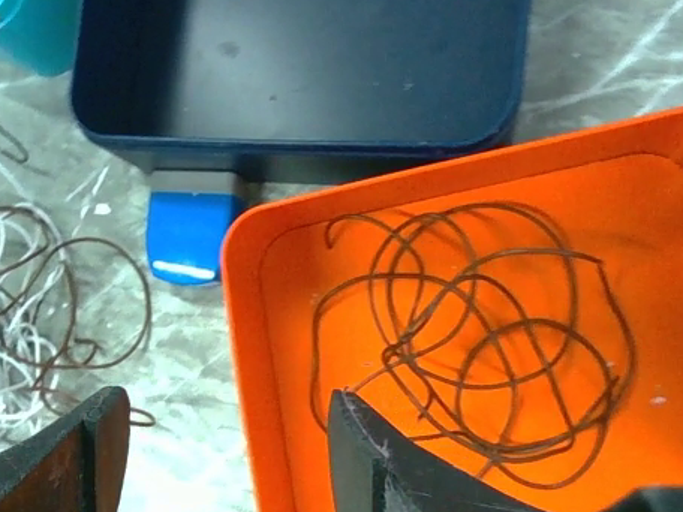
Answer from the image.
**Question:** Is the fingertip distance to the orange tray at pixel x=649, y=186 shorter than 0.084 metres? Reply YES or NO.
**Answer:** NO

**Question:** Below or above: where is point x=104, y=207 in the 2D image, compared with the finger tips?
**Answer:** above

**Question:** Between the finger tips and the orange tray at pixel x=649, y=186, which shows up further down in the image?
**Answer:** the finger tips

